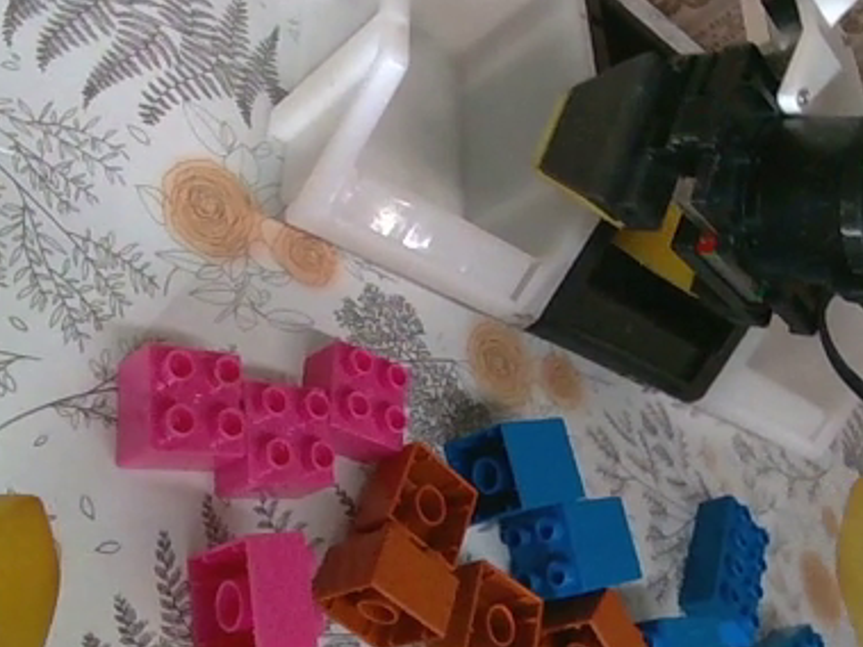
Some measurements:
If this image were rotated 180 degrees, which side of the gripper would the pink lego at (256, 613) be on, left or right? right
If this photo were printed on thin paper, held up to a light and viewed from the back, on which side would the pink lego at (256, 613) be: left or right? right
